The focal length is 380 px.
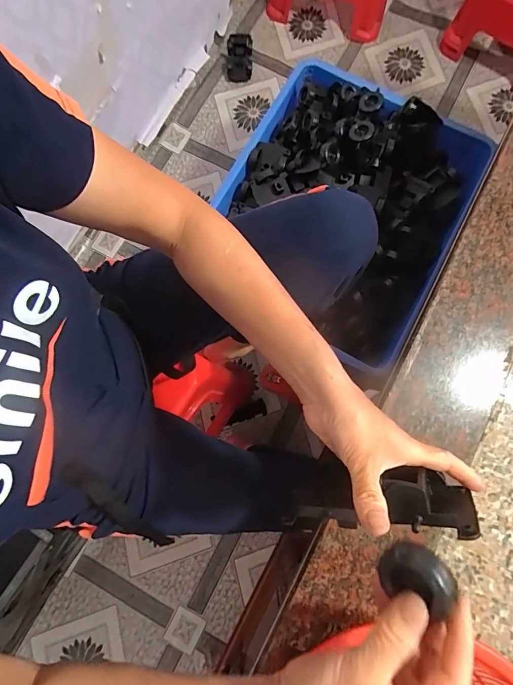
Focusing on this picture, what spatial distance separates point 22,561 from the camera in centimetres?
67.8

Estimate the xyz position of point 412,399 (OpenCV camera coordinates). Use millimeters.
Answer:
(182, 66, 443)

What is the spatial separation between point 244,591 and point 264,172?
1009 millimetres

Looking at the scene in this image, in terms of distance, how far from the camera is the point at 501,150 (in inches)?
19.82

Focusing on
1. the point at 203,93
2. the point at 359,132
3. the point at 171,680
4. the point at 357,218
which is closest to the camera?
the point at 171,680

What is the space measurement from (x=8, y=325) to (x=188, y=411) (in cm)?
48.8

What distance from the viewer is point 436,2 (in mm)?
1445

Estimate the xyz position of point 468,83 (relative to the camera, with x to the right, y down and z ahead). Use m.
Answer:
(0.756, -0.920, 1.352)

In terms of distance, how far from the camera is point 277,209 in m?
0.390

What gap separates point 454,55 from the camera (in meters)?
1.384

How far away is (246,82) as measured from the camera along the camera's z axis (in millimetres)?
1257

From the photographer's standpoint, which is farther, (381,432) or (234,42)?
(234,42)

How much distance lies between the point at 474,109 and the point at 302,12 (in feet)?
2.251

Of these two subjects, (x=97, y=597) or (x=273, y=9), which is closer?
(x=97, y=597)

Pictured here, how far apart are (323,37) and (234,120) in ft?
1.568

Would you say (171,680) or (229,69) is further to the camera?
(229,69)

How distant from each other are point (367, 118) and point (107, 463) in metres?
0.743

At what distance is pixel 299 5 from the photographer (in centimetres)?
133.6

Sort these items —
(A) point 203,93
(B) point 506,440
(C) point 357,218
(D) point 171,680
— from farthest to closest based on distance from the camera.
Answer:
(A) point 203,93, (B) point 506,440, (C) point 357,218, (D) point 171,680

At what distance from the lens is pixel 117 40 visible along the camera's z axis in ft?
2.966

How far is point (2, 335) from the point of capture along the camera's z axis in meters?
0.227

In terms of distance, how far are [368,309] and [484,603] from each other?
49.0 centimetres

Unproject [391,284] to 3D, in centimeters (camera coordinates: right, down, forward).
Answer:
(26.5, -11.3, 74.4)
